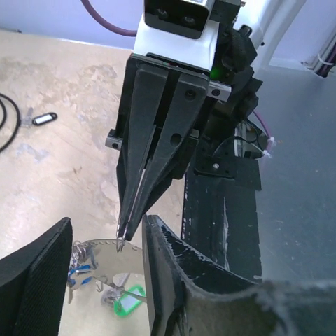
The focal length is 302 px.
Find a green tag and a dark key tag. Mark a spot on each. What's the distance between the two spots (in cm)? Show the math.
Green tag: at (127, 301), depth ≈ 37.6 cm
Dark key tag: at (44, 118), depth ≈ 55.5 cm
Difference in the image plane ≈ 30.3 cm
Depth difference = 55.5 - 37.6 = 17.9 cm
Distance = sqrt(difference in the image plane^2 + depth difference^2) = sqrt(30.3^2 + 17.9^2) = 35.2 cm
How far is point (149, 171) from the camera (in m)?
0.22
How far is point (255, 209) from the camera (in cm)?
46.7
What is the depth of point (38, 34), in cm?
78.1
